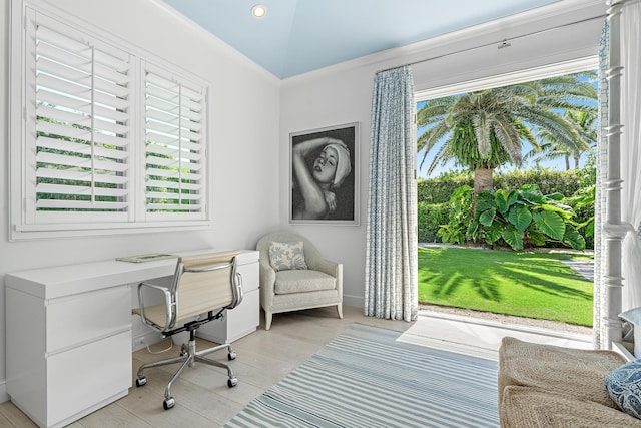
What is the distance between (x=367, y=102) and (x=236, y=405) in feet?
10.6

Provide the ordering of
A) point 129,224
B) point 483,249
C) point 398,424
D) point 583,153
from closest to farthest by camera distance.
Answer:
point 398,424, point 129,224, point 583,153, point 483,249

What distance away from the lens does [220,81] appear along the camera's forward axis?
10.7 ft

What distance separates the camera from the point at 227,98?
131 inches

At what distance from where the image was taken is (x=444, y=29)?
3008mm

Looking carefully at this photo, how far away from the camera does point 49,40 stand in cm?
197

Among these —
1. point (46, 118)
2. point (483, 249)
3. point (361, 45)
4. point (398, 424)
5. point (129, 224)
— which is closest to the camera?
point (398, 424)

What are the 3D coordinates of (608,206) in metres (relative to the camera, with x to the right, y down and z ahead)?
(1.65, -0.04, 1.70)

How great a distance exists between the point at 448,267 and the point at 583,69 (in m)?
3.11

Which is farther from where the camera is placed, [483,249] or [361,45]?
[483,249]

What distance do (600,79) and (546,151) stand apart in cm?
231

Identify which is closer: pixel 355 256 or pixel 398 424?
pixel 398 424

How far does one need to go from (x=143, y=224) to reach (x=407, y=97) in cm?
284

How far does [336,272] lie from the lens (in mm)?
3277

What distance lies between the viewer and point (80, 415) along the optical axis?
5.37ft

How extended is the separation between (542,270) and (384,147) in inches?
120

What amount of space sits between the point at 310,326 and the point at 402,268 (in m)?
1.14

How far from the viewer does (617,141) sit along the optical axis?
1656 mm

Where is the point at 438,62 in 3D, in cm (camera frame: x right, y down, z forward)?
(126, -161, 317)

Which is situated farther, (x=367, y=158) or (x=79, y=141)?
(x=367, y=158)

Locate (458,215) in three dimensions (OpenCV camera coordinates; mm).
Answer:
(2288, 17, 4934)

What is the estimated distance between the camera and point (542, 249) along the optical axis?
4438mm

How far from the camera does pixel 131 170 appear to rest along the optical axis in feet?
7.97
